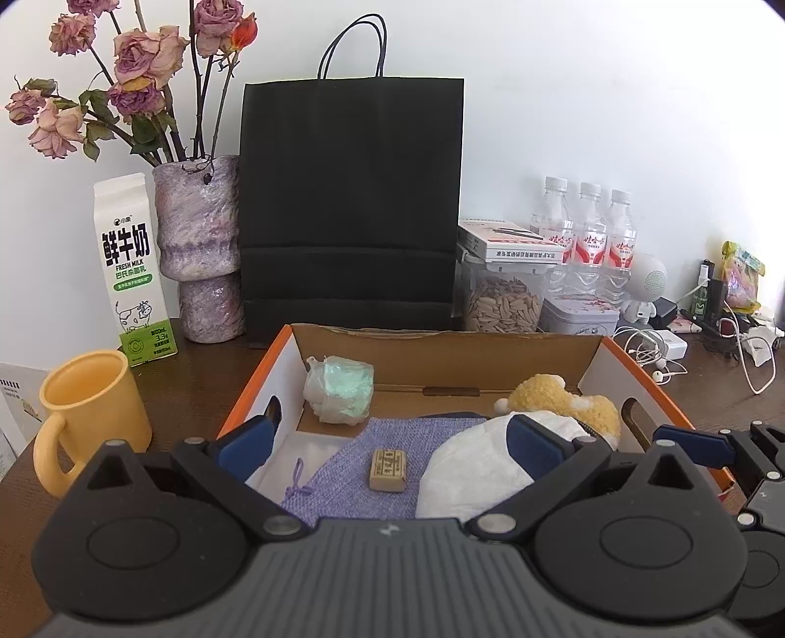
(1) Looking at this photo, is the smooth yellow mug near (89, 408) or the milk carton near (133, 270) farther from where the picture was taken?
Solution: milk carton
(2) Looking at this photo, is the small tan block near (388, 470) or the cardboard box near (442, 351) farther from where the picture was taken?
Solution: cardboard box
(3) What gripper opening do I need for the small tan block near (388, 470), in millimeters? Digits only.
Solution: 23
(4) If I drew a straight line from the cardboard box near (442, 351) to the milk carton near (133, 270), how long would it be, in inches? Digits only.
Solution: 14.4
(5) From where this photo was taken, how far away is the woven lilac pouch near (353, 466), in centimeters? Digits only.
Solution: 21.9
